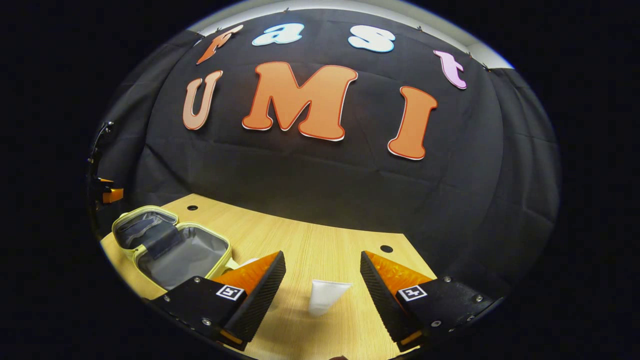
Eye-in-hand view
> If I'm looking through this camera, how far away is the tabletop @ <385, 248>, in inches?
~21.3 in
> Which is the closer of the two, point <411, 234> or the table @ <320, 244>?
the table @ <320, 244>
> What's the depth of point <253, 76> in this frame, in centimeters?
~45.4 cm
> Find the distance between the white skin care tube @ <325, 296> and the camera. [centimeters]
~19.4 cm
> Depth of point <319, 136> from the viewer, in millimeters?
~522 mm
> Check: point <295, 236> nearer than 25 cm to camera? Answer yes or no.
no
